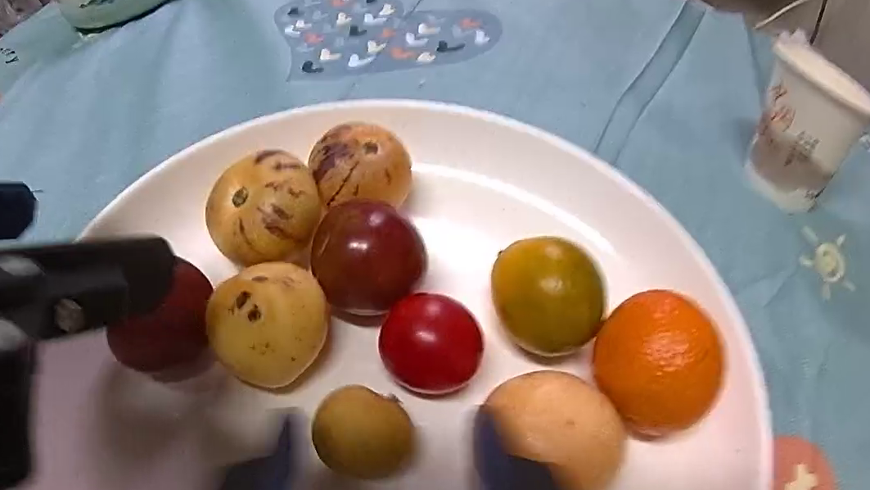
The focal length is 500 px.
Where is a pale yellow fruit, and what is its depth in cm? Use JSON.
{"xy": [262, 210], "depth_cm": 16.8}
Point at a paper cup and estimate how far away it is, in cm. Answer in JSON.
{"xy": [794, 166], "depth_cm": 20.5}
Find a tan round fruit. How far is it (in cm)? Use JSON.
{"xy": [552, 418], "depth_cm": 12.8}
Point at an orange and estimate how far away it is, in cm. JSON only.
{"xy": [657, 359], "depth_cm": 12.9}
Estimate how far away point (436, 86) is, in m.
0.281
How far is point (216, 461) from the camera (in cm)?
15.1
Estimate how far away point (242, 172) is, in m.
0.178
